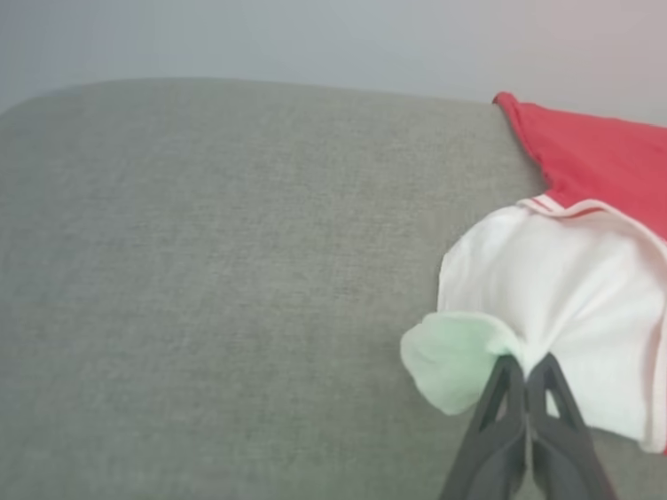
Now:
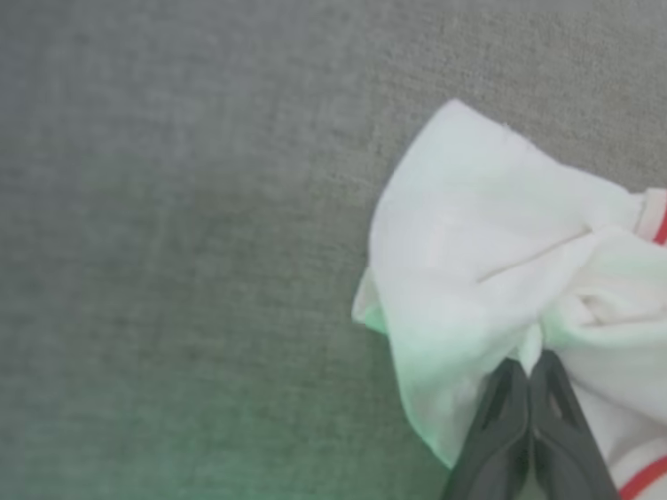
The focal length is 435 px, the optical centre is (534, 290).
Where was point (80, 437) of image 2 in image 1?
out of view
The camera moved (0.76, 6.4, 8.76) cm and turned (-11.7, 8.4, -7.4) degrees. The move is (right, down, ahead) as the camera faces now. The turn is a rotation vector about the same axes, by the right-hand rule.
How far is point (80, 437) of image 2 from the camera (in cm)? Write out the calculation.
Match in image 1: out of view, so can't triangulate
Estimated depth: about 7.1 cm
